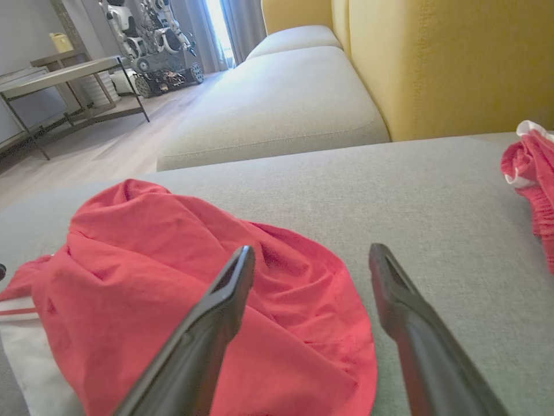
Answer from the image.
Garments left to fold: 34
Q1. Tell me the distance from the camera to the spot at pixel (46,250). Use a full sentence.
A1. The camera sees the spot at pixel (46,250) at a depth of 369 millimetres.

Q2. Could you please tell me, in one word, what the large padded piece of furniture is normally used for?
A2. Sitting

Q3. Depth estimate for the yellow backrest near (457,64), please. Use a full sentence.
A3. The z-distance from the camera to the yellow backrest near (457,64) is 468 millimetres.

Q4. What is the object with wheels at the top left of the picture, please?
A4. It is a wheeled robot.

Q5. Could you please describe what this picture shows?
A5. A gripper is held over crumpled red fabric on a grey sofa with a yellow backrest, with a table and a wheeled robot in the background.

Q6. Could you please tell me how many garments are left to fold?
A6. There are 34 garments left to fold.

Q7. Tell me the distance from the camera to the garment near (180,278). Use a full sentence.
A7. Relative to the camera, the garment near (180,278) sits at a depth of 185 millimetres.

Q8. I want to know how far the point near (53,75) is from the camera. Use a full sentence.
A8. From the lens, the point near (53,75) is about 1898 millimetres away.

